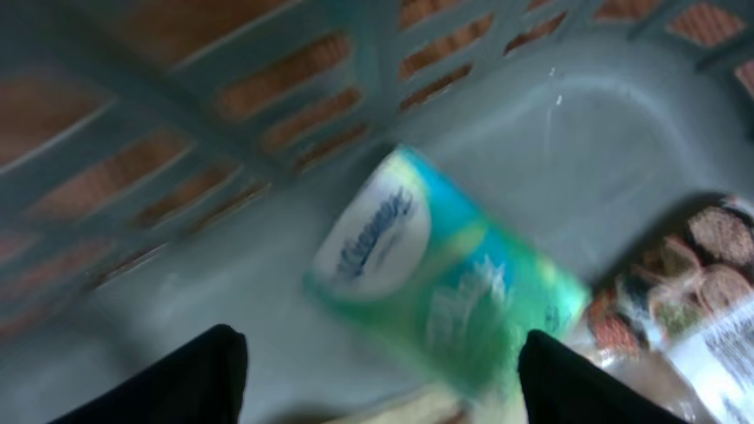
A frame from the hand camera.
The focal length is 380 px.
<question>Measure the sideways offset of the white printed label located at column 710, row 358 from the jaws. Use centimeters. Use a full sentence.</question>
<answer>The side offset from the fingertips to the white printed label located at column 710, row 358 works out to 9.6 centimeters right.</answer>
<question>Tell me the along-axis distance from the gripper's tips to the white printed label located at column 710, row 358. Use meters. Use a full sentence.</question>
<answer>The forward distance from the fingertips along the tool axis to the white printed label located at column 710, row 358 is 0.008 meters.</answer>
